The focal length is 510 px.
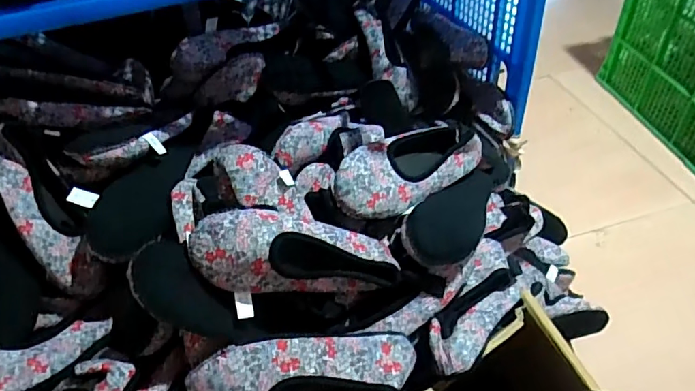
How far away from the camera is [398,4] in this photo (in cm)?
107.9

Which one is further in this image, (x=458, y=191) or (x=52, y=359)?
(x=458, y=191)

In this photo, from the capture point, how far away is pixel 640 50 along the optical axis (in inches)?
59.56

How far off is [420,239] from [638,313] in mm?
750

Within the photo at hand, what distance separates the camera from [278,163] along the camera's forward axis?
2.171 feet

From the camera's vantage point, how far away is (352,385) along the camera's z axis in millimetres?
580

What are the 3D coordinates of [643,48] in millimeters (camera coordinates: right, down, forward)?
(870, -431, 1505)

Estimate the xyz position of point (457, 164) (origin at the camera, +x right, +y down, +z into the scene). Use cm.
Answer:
(16.2, -4.6, 75.4)

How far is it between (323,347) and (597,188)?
4.082 feet

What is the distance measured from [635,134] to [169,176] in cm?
130.6

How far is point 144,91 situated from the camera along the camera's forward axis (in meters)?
0.890

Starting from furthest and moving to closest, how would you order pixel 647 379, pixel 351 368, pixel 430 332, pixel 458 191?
pixel 647 379 → pixel 458 191 → pixel 430 332 → pixel 351 368

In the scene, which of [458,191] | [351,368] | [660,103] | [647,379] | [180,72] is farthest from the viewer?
[660,103]

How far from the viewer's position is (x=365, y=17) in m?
1.018

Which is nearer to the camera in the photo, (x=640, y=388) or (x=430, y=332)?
(x=430, y=332)

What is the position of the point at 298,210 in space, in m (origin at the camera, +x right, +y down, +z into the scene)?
(-0.062, 0.019, 0.650)

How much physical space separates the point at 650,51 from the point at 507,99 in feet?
2.741

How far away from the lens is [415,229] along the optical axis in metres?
0.649

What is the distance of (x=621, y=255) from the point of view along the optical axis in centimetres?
113.8

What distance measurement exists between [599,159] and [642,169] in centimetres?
14.2

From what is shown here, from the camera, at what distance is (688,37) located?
1.351 metres

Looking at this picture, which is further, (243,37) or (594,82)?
(594,82)

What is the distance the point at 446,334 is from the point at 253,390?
249mm
